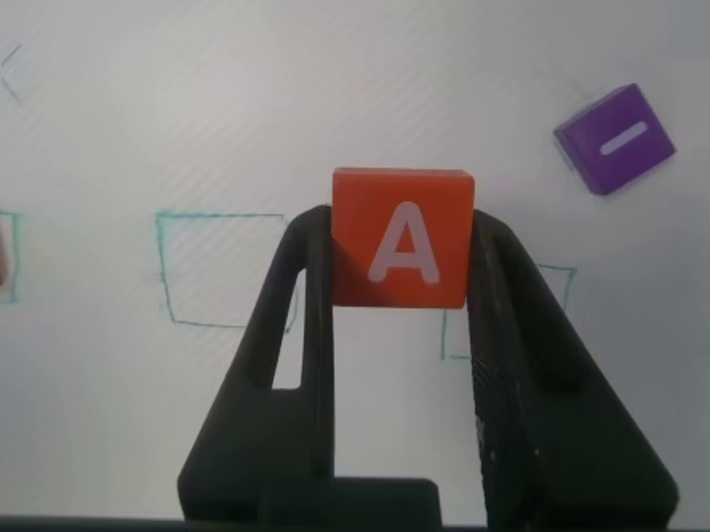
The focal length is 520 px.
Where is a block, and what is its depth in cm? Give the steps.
Position in the image: (402, 237)
Edges: (332, 236), (470, 240)
Size in the image = √((470 − 332)² + (240 − 236)²) = 138 px
Physical size ≈ 3.0 cm
Distance = focal length × physical size ÷ size in the image = 520 × 3.0 ÷ 138 = 11.3 cm
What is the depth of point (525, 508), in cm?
7.1
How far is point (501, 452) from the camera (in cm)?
8.3
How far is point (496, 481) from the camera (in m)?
0.08
